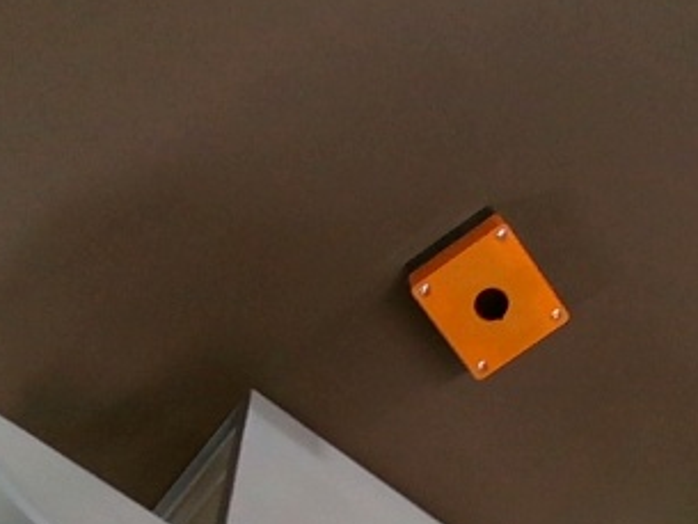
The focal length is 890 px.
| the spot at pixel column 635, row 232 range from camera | 24 in |
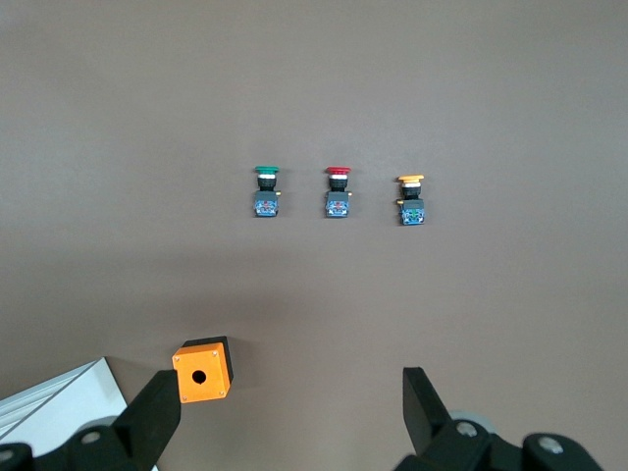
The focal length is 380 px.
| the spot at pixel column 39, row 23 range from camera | 23 in |
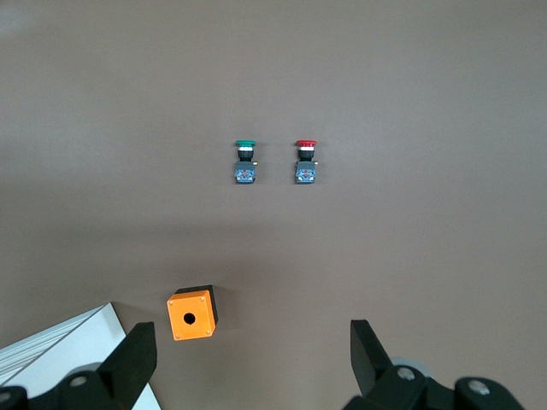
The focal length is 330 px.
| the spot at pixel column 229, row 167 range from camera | 25 in |
